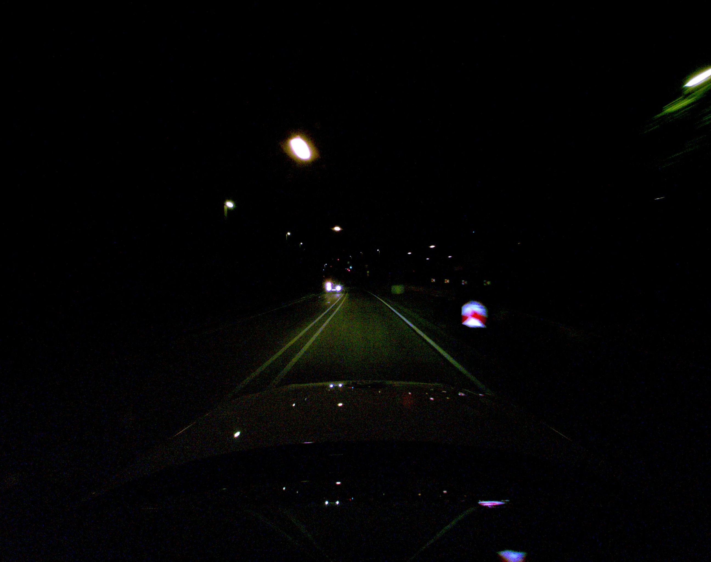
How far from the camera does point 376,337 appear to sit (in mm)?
7311

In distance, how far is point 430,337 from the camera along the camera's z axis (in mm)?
7123

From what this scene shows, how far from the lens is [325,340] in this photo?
7011 mm

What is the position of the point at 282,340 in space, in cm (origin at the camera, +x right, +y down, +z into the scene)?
(-207, 161, 706)

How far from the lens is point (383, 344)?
6422mm

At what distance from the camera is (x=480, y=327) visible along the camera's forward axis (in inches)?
263

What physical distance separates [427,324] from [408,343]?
2363 millimetres

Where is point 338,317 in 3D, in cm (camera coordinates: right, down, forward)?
(-95, 161, 1139)

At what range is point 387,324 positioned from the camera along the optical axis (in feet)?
31.0

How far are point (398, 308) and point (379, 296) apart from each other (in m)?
11.5

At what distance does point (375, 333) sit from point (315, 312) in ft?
21.1

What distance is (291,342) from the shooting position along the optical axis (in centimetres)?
678

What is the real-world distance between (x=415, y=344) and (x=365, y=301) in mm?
13482

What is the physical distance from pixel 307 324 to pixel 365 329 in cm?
247

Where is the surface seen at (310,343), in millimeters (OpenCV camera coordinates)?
(-1272, 1597, 6762)

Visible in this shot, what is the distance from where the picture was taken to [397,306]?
1576 cm

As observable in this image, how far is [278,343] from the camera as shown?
265 inches
